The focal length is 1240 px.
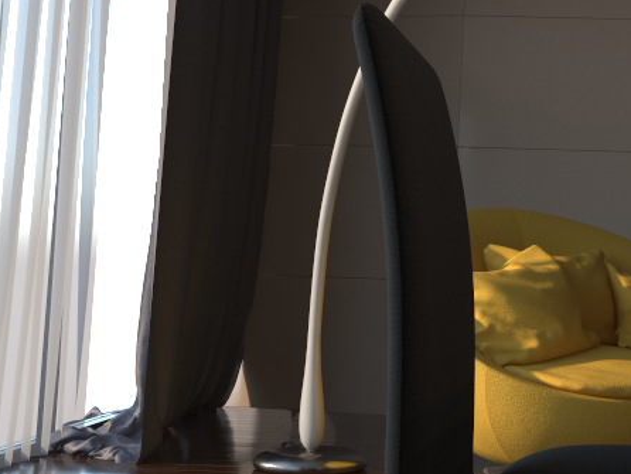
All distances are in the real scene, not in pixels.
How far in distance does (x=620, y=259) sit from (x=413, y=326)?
13.3 ft

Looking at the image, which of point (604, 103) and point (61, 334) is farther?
point (604, 103)

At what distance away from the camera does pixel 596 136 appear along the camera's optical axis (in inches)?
247

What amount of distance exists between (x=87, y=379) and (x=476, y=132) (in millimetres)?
2283

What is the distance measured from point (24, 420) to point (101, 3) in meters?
1.64

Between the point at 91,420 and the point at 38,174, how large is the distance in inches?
56.4

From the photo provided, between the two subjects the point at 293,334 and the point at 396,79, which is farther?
the point at 293,334

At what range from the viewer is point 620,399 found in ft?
13.2

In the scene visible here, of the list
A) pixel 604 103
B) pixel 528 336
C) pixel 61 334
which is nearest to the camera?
pixel 528 336

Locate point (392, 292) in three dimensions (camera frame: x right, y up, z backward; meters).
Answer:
(0.07, -0.05, -1.23)

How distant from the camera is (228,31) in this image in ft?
18.8

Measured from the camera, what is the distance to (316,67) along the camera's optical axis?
6.81 m

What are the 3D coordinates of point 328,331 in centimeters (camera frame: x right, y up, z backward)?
(8, -49, -670)

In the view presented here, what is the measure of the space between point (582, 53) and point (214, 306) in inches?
87.6

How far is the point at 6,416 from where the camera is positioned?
462 centimetres

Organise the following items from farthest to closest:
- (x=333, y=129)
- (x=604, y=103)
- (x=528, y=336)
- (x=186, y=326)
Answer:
(x=333, y=129), (x=604, y=103), (x=186, y=326), (x=528, y=336)

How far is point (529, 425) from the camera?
13.1 feet

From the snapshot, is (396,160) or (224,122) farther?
(224,122)

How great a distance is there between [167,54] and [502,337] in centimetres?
169

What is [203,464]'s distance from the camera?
4.78 meters

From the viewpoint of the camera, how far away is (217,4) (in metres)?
5.55

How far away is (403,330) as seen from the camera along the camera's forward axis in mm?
1215

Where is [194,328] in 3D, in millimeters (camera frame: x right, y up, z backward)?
(-508, -397, -5741)
